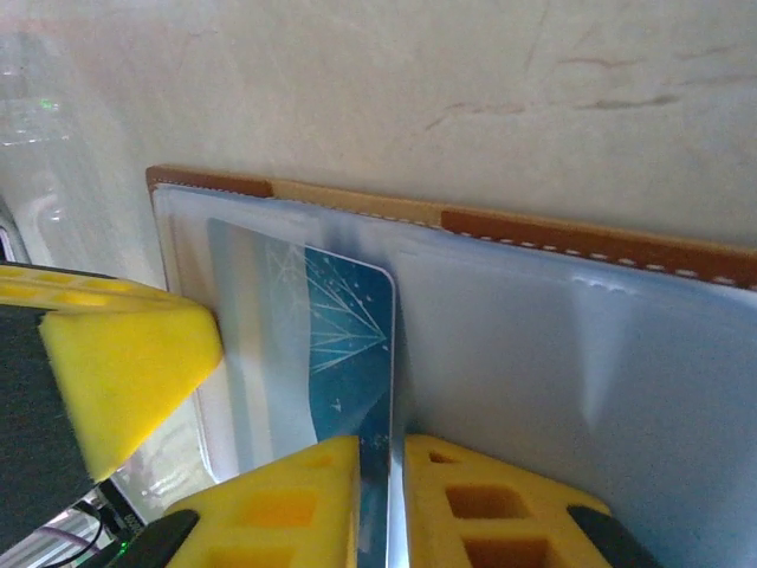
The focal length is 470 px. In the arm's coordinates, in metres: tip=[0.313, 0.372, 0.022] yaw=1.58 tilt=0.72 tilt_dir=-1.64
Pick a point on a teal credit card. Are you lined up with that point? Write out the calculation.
Teal credit card: at (349, 343)
Spot straight below the gripper: (381, 460)
Error right in the picture ≈ -0.009 m
Error up in the picture ≈ 0.023 m
Picture right, in the arm's axes = (cos(yaw), sin(yaw)) = (cos(1.58), sin(1.58)) = (-0.009, 1.000)
Picture up, in the arm's axes = (-sin(yaw), cos(yaw)) = (-1.000, -0.009)
Move = error right · picture right + error up · picture up = -0.009 · (-0.009, 1.000) + 0.023 · (-1.000, -0.009) = (-0.023, -0.009) m
New position = tip + move = (0.313, 0.372) + (-0.023, -0.009) = (0.290, 0.363) m
Length of the move = √((-0.023)² + (-0.009)²) = 0.025 m
Lined up (within 0.02 m)? 0.025 ≥ 0.02, so no
